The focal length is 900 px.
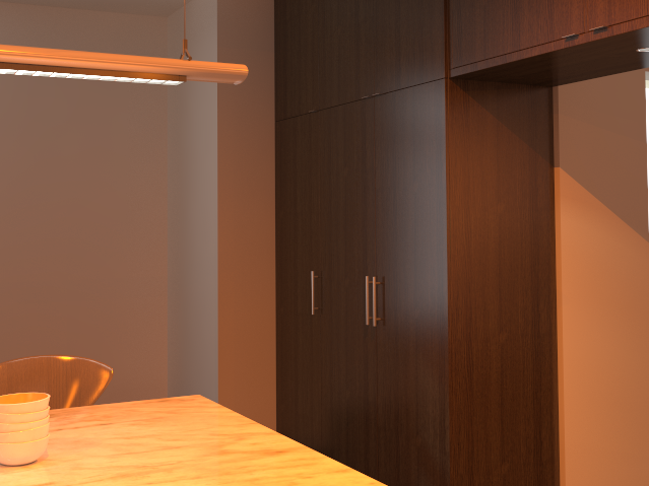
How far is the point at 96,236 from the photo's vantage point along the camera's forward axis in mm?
6381

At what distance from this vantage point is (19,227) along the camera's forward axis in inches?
243

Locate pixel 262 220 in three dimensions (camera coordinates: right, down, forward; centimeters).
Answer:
(-40, -14, 579)

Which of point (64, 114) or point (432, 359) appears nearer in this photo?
point (432, 359)

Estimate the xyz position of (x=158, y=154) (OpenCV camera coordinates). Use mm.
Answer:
(-1202, -643, 6548)

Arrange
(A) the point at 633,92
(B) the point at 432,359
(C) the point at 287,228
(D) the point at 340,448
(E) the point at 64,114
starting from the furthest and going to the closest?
(E) the point at 64,114 → (C) the point at 287,228 → (D) the point at 340,448 → (A) the point at 633,92 → (B) the point at 432,359

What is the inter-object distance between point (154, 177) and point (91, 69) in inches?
175

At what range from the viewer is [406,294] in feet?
14.5

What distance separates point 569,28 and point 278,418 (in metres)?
3.34

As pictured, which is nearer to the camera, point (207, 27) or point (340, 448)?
point (340, 448)

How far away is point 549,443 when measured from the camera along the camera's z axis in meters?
4.39

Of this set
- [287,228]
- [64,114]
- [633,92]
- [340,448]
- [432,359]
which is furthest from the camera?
[64,114]

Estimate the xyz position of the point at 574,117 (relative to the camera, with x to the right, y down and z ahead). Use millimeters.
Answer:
(1237, -623, 4400)

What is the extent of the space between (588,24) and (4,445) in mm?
2441

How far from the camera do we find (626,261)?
4.56 metres

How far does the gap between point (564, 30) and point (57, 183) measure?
13.1 feet

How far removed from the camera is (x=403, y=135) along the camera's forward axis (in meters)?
4.42

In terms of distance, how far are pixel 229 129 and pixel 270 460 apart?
3776mm

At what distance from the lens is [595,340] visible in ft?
14.7

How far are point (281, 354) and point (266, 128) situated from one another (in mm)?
1449

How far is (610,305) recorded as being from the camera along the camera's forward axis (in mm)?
4516

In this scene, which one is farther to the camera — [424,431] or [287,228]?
[287,228]

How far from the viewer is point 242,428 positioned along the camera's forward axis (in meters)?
2.47
